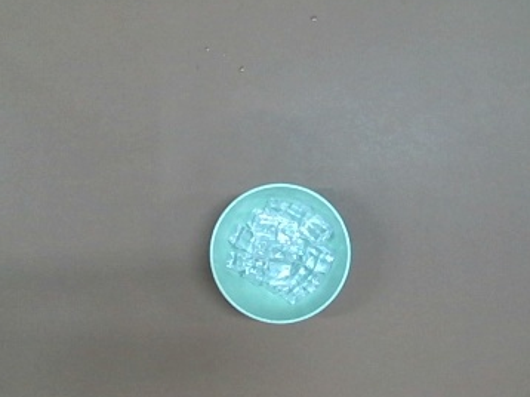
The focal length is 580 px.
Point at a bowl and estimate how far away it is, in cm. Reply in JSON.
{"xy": [252, 299], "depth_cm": 57.5}
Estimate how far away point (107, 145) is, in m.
0.591
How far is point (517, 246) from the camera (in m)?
0.591
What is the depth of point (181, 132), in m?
0.588
